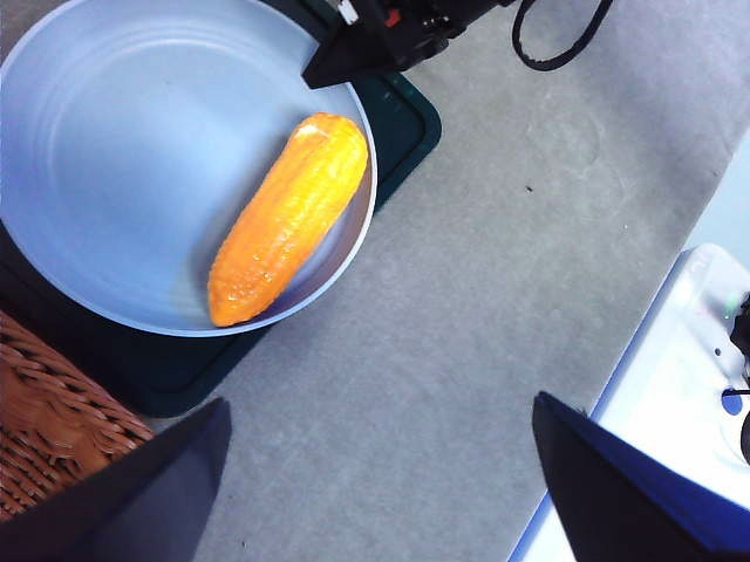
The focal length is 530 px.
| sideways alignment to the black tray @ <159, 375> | 12 cm to the left |
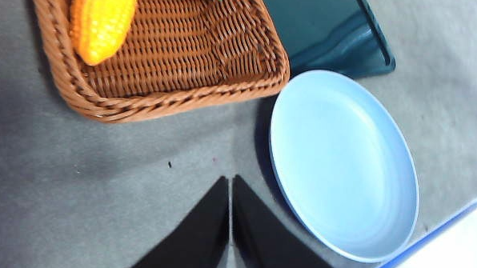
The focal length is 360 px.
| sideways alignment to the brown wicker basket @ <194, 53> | 4 cm to the left |
